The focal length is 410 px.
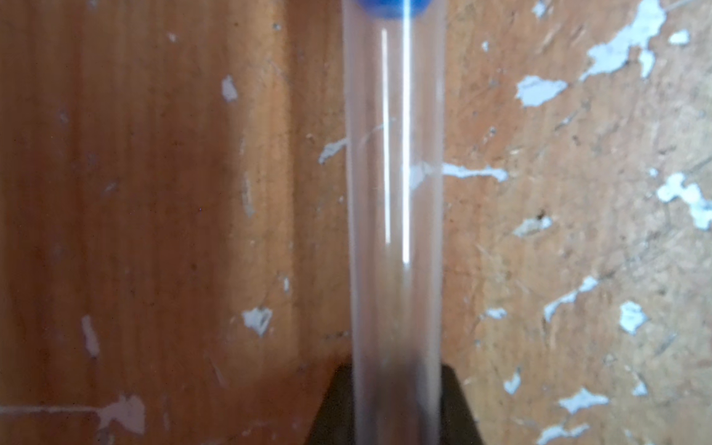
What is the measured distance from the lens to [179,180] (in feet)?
0.324

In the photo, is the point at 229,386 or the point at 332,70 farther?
the point at 229,386

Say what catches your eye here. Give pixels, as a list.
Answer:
- clear test tube [394,181]

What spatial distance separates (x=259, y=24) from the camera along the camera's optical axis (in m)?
0.086

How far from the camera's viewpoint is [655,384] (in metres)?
0.091

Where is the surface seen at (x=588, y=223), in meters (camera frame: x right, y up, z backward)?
(0.050, 0.000, -0.084)

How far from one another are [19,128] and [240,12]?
0.193 ft

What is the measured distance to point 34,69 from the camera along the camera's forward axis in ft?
0.321

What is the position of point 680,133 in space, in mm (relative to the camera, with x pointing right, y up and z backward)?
(66, 17, -76)

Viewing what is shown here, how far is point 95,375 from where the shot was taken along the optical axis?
117 millimetres

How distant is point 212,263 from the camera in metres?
0.103

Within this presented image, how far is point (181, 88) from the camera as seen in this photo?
93 millimetres

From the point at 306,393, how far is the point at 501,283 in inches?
2.07

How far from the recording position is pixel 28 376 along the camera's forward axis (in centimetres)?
12.1

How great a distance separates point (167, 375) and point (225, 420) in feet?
0.057

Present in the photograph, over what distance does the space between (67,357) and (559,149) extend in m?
0.126

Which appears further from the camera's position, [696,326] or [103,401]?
[103,401]
